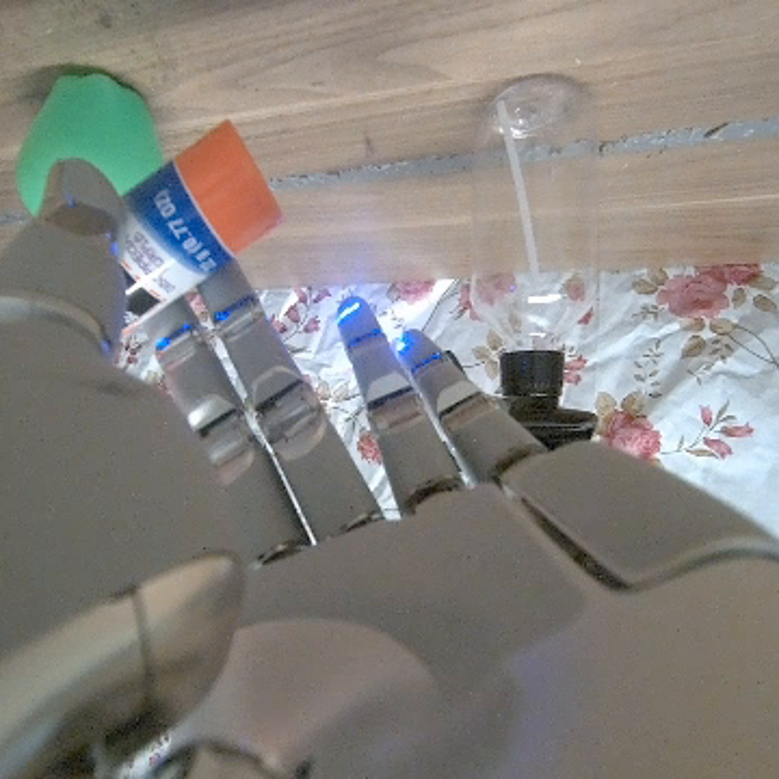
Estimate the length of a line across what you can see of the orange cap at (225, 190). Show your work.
Real size: about 1.8 cm
Edge pixels: (198, 207), (259, 170)
Size in the image = sqrt((259 - 198)^2 + (207 - 170)^2) = 71 px
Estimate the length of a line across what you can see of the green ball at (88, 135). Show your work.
Real size: about 6.0 cm
Edge pixels: (23, 150), (151, 121)
Size in the image = sqrt((151 - 23)^2 + (150 - 121)^2) = 131 px
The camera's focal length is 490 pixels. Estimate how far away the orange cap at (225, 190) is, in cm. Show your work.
Distance = focal length * real size / size in the image = 490 * 1.8 / 71 = 12.4 cm
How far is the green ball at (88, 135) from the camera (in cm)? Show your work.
Distance = focal length * real size / size in the image = 490 * 6.0 / 131 = 22.4 cm
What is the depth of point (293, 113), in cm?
26.5
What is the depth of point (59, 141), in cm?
22.0
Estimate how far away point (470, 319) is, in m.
0.557
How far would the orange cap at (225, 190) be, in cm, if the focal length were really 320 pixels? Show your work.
Distance = focal length * real size / size in the image = 320 * 1.8 / 71 = 8.1 cm
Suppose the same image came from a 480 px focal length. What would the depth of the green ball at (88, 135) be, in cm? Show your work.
Distance = focal length * real size / size in the image = 480 * 6.0 / 131 = 22.0 cm
